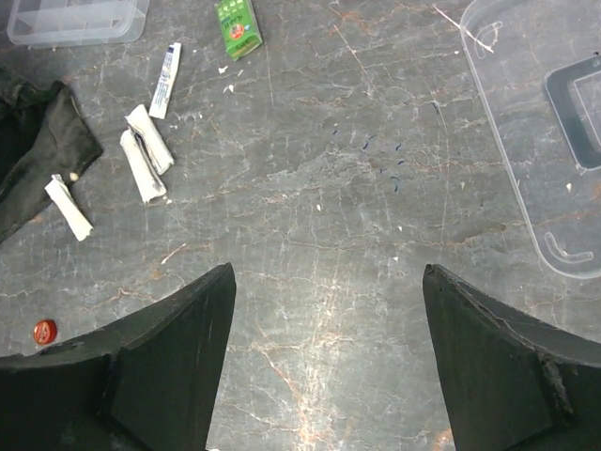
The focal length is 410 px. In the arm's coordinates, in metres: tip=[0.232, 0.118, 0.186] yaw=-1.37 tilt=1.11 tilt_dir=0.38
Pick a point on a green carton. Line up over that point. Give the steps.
Green carton: at (244, 25)
Spot straight below the gripper: (408, 290)
Offset right in the picture ≈ -0.141 m
Offset up in the picture ≈ 0.248 m
Picture right, in the arm's axes = (cos(yaw), sin(yaw)) = (cos(-1.37), sin(-1.37)) = (0.199, -0.980)
Picture up, in the arm's axes = (-sin(yaw), cos(yaw)) = (0.980, 0.199)
Move = offset right * picture right + offset up * picture up = -0.141 * (0.199, -0.980) + 0.248 * (0.980, 0.199) = (0.215, 0.188) m
Target = tip + move = (0.232, 0.118) + (0.215, 0.188) = (0.447, 0.306) m
Distance to move = sqrt(0.215^2 + 0.188^2) = 0.286 m
Lined up before the move (within 0.02 m)? 0.286 >= 0.02, so no
